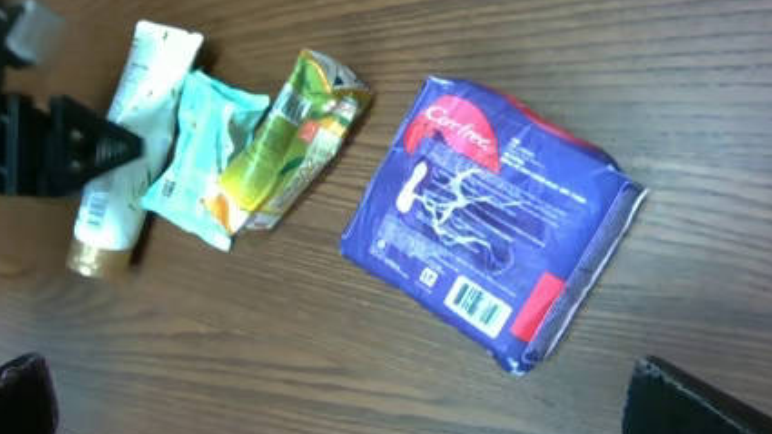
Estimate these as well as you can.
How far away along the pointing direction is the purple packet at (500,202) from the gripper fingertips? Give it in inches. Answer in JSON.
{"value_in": 8.1}
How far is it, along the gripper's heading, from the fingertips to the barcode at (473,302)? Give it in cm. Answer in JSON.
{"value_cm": 18.5}
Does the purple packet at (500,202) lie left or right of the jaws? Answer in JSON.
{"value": "right"}
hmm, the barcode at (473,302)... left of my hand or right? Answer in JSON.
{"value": "right"}
